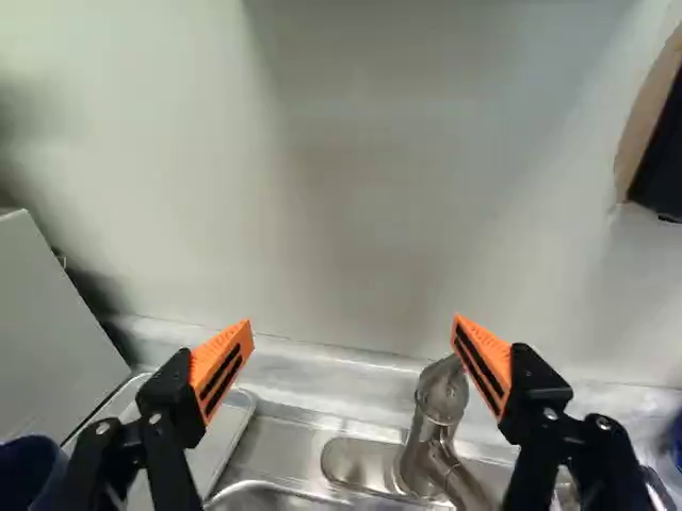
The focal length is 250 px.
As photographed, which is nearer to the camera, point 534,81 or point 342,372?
point 534,81

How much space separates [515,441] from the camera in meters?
0.113

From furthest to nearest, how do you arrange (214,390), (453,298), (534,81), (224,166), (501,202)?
1. (453,298)
2. (224,166)
3. (501,202)
4. (534,81)
5. (214,390)

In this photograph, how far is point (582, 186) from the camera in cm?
22.9

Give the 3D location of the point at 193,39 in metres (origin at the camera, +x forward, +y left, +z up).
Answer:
(0.228, 0.145, 0.207)

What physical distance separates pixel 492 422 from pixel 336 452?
231 mm

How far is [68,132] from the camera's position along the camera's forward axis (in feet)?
0.985

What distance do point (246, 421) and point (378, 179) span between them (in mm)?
380

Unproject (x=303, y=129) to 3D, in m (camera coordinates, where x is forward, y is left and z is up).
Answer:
(0.250, 0.047, 0.134)

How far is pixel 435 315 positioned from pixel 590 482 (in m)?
0.243

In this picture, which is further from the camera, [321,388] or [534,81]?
[321,388]

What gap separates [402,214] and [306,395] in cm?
33.5

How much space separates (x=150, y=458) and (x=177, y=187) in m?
0.313

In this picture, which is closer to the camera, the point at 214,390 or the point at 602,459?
the point at 602,459

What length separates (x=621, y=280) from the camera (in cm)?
26.5

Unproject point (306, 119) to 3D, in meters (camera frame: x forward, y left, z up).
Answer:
(0.245, 0.043, 0.141)

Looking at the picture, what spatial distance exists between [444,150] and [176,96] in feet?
0.901

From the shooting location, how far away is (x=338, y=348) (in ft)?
1.306

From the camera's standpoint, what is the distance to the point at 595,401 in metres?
0.322

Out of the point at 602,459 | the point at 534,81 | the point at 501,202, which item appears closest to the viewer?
the point at 602,459

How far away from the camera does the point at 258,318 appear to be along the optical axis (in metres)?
0.406

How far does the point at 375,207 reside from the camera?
0.277 metres

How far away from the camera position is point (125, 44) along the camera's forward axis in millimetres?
239
